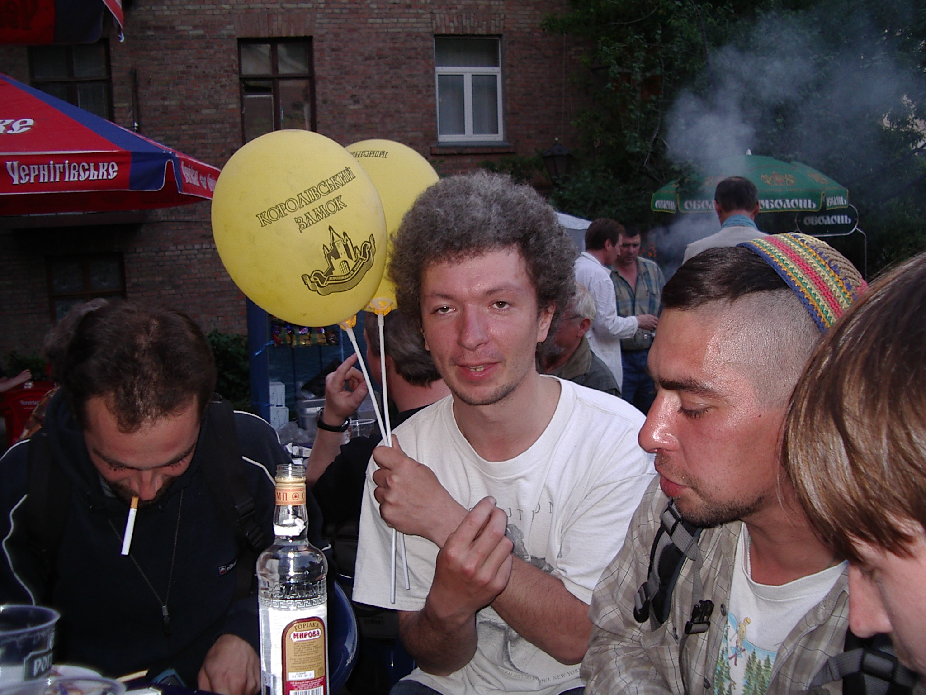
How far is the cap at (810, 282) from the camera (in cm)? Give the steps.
Opposite edges: (744, 241), (830, 327)
Physical span ≈ 10.5 cm
Apparent span = √((830 - 744)² + (327 - 241)²) = 122 px
Focal length ≈ 1020 px
Distance from the camera = focal length × physical span / apparent span = 1020 × 10.5 / 122 = 87.8 cm
